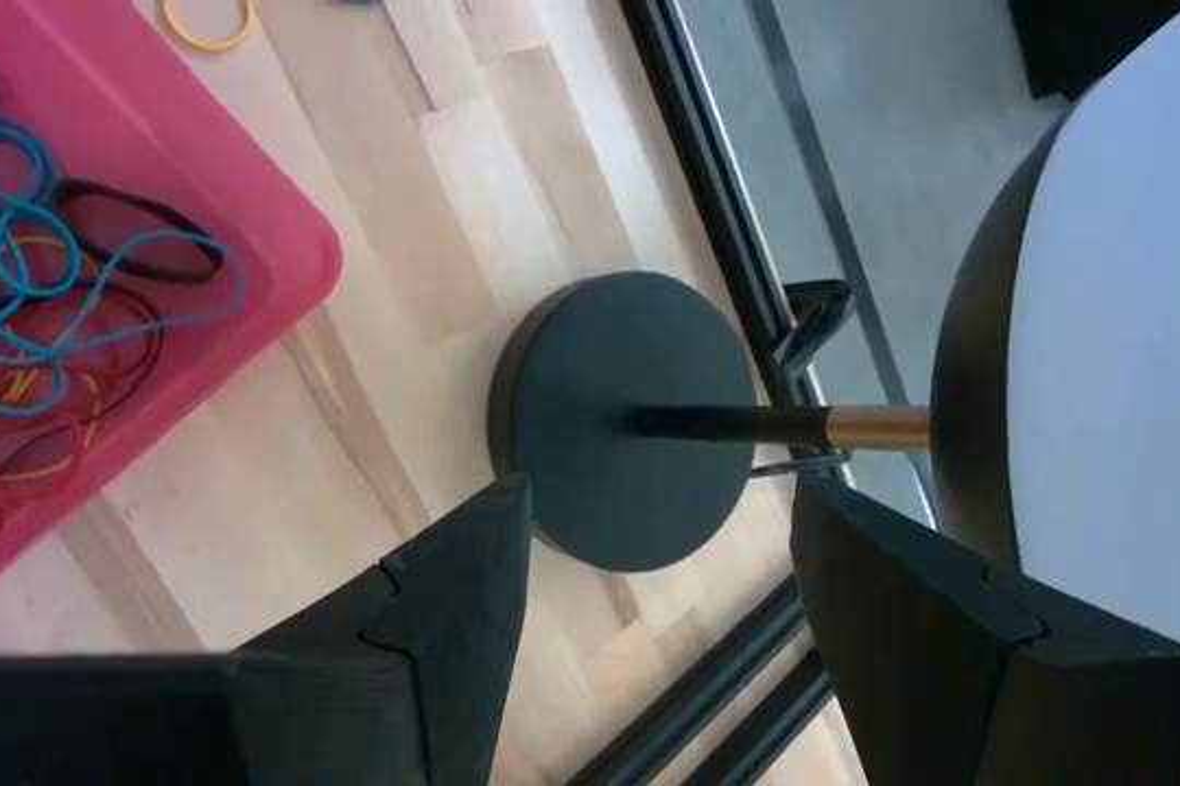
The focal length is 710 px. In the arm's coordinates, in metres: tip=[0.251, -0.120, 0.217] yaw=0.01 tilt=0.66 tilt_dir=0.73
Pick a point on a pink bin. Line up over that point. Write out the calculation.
Pink bin: pixel (99, 88)
Where the gripper would land: (368, 456)
Offset right in the picture ~ -0.103 m
Offset up in the picture ~ 0.138 m
Picture right, in the arm's axes = (cos(yaw), sin(yaw)) = (cos(0.01), sin(0.01)) = (1.000, 0.010)
Picture up, in the arm's axes = (-sin(yaw), cos(yaw)) = (-0.010, 1.000)
Move = offset right * picture right + offset up * picture up = -0.103 * (1.000, 0.010) + 0.138 * (-0.010, 1.000) = (-0.104, 0.137) m
Goal = tip + move = (0.251, -0.120) + (-0.104, 0.137) = (0.147, 0.017) m
Distance to move = sqrt((-0.104)**2 + 0.137**2) = 0.172 m
Already lined up (within 0.02 m)? 0.172 >= 0.02, so no
